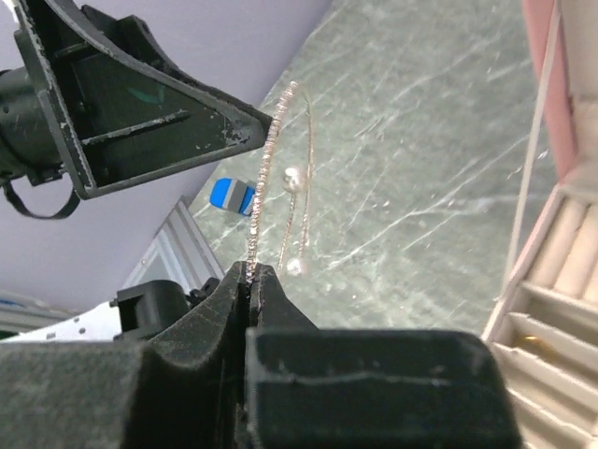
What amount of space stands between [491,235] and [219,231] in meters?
0.377

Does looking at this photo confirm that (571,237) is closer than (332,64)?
Yes

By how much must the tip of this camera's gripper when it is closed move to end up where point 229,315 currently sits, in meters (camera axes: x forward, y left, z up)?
(-0.055, 0.000, -0.003)

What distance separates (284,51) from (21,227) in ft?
1.611

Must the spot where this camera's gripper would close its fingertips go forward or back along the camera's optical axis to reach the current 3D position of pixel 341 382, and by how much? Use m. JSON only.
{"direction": "back", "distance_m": 0.117}

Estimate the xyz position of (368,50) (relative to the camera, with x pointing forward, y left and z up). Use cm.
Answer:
(52.8, -8.9, 22.5)

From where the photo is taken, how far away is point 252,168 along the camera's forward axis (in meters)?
0.600

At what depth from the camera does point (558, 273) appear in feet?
0.835

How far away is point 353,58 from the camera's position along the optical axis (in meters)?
0.540

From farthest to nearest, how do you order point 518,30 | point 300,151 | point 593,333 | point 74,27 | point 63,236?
point 63,236
point 300,151
point 518,30
point 593,333
point 74,27

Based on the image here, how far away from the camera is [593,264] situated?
24.7cm

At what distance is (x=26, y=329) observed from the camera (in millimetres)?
639

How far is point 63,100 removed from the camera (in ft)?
0.547

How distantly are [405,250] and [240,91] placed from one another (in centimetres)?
38.8

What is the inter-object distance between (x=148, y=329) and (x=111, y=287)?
40.2cm

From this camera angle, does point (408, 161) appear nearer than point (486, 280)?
No

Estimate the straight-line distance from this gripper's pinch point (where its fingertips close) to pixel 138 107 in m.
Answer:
0.095

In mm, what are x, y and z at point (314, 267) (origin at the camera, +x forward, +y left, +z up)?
(466, -16, -49)

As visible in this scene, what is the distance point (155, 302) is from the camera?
40.3 centimetres

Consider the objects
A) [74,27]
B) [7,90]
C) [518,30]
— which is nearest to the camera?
[74,27]

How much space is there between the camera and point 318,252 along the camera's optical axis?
0.469m

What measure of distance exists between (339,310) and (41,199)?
1.541 feet

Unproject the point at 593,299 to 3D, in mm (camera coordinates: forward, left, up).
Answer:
(241, -167, -43)

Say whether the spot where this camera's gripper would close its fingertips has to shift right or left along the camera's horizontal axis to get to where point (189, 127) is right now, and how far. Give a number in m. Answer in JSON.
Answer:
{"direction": "left", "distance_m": 0.034}

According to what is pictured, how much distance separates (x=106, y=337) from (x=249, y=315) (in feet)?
1.120

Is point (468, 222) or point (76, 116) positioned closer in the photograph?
point (76, 116)

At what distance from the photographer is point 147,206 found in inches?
26.58
